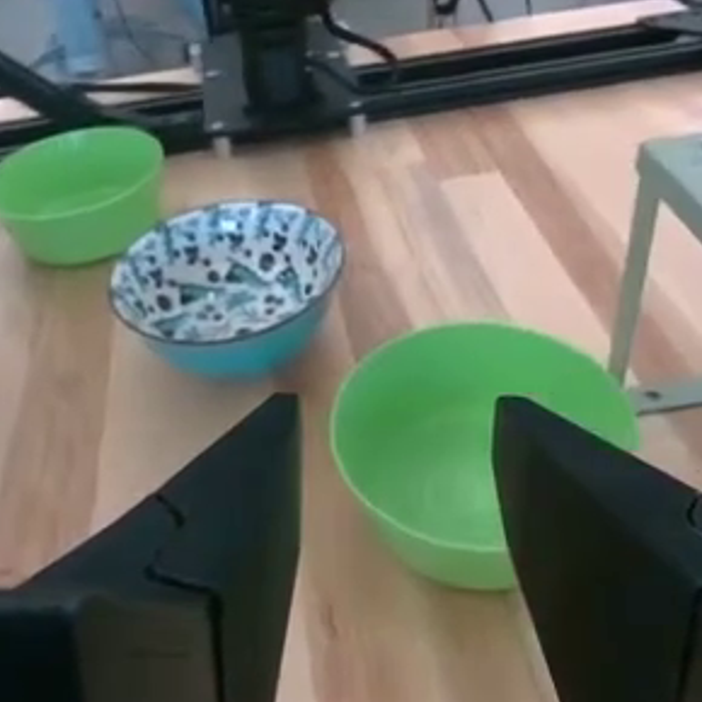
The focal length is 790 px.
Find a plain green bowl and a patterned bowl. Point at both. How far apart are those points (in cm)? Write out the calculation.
Plain green bowl: pixel (419, 395), depth ≈ 36.0 cm
Patterned bowl: pixel (226, 277), depth ≈ 44.8 cm
Gap in the image plane ≈ 11.4 cm
Depth gap = 44.8 - 36.0 = 8.8 cm
Straight-line distance = √(gap in the image plane² + depth gap²) = √(11.4² + 8.8²) = 14.4 cm
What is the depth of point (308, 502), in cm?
34.2
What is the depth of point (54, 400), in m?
0.410
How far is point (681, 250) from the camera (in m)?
0.456
